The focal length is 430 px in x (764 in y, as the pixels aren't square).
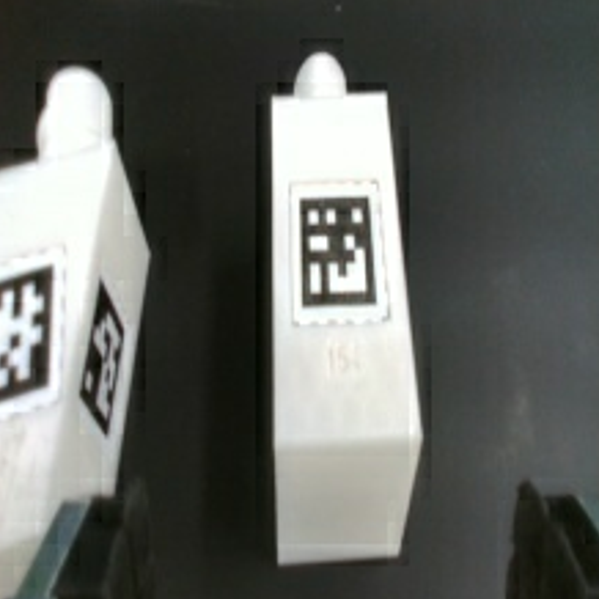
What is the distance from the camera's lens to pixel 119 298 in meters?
0.134

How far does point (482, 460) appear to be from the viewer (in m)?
0.136

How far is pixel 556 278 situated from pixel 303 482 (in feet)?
0.349

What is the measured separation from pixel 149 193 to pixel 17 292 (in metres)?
0.059

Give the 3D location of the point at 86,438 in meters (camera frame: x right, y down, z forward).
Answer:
(-0.056, 0.021, 0.115)

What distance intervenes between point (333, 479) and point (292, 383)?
1.7cm

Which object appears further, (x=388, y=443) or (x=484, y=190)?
(x=484, y=190)

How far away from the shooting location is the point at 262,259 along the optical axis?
0.157m

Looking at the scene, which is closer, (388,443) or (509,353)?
(388,443)

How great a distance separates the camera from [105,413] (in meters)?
0.126

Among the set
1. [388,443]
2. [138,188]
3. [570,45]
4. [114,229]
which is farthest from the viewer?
[570,45]

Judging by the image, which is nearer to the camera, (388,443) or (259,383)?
(388,443)

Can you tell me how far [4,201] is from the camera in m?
0.119

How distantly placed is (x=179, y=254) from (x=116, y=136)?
4.2 cm

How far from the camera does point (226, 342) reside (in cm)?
14.8

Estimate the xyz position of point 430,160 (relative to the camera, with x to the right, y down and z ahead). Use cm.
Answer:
(5.1, -3.1, 17.0)

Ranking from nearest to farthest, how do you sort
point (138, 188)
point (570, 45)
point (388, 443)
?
1. point (388, 443)
2. point (138, 188)
3. point (570, 45)

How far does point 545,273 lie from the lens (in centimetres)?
15.5

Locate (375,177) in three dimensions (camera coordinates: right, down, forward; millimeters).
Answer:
(22, -20, 124)

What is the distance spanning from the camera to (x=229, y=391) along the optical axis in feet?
0.467

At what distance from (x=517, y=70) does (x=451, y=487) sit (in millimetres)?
110

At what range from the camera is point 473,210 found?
16.3cm

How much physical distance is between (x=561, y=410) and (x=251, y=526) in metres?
0.102
